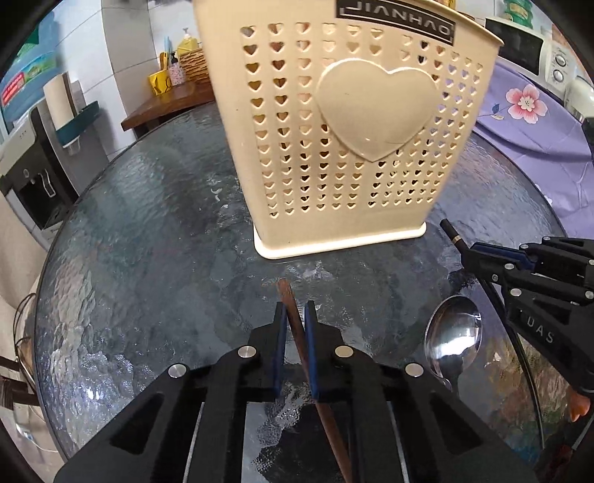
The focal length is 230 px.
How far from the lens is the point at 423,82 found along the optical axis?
0.065m

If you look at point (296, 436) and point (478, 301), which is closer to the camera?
point (296, 436)

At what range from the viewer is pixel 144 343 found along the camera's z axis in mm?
120

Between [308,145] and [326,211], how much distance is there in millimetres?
46

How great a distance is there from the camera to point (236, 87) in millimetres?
64

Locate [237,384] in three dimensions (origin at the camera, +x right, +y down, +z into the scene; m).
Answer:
(-0.019, 0.043, 0.062)

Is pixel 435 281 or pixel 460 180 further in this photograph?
pixel 460 180

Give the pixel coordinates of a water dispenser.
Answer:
(29,178)

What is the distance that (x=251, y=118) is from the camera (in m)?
0.076

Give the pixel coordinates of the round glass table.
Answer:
[148, 242]

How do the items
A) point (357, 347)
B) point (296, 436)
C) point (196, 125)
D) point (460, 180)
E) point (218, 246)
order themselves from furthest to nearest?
point (196, 125), point (460, 180), point (218, 246), point (357, 347), point (296, 436)

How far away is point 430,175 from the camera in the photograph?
113mm

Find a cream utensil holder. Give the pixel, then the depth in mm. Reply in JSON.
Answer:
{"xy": [345, 137], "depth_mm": 87}

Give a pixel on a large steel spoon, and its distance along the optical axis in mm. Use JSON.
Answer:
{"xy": [450, 336], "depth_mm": 96}

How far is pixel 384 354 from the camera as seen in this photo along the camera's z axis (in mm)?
115

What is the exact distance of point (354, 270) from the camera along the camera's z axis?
149 mm

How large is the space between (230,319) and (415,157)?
14.1 centimetres

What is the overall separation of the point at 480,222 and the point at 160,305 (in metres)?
0.291

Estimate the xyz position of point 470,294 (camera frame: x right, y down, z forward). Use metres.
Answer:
(0.129, 0.033, 0.131)

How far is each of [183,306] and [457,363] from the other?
0.174 metres

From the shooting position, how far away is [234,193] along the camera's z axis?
0.202 metres

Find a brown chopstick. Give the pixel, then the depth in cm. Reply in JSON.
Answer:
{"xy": [293, 316], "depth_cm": 11.7}
